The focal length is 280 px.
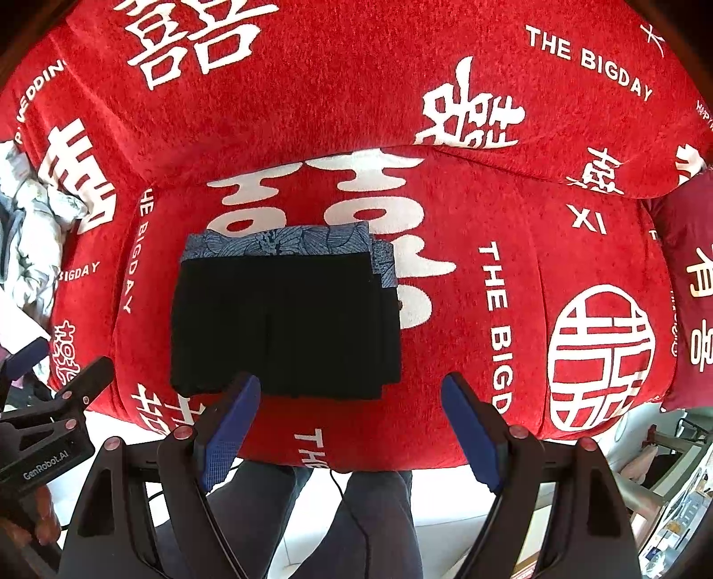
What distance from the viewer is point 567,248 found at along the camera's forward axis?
36.4 centimetres

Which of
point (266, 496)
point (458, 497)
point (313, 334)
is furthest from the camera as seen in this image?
point (458, 497)

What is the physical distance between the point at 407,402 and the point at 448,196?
0.994 ft

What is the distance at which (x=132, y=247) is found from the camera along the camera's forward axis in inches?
16.78

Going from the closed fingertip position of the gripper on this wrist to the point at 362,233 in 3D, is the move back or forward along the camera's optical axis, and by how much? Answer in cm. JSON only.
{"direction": "forward", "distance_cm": 15.1}

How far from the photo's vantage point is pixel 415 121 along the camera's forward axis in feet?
1.03

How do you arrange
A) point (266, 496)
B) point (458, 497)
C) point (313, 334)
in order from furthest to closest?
1. point (458, 497)
2. point (266, 496)
3. point (313, 334)

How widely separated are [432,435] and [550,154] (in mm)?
495

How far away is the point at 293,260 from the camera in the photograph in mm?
295

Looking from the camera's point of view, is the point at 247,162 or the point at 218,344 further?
the point at 247,162

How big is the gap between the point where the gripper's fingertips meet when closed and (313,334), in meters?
0.16

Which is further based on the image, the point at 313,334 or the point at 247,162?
the point at 247,162

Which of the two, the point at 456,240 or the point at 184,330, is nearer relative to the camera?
the point at 184,330

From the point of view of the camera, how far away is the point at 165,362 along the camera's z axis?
0.36m

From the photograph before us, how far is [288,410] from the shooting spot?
0.34m

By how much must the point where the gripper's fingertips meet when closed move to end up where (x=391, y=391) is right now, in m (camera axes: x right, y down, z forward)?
(0.051, 0.075, 0.204)

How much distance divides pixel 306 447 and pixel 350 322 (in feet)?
0.66

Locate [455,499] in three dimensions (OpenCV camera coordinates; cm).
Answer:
(36.6, 68.1, 72.0)

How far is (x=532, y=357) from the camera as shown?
336 millimetres

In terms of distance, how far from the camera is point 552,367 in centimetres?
33.8

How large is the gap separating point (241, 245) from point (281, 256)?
51 millimetres

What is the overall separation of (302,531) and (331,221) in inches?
42.37

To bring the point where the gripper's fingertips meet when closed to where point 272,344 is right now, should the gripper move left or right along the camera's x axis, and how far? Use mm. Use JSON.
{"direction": "left", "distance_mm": 85}

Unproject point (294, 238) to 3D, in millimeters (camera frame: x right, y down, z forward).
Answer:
(-64, -75, 304)

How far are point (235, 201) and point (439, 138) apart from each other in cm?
33.4

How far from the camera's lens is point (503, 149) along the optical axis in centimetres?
34.9

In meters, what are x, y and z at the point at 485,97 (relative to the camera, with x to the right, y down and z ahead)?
(0.196, -0.297, 0.275)
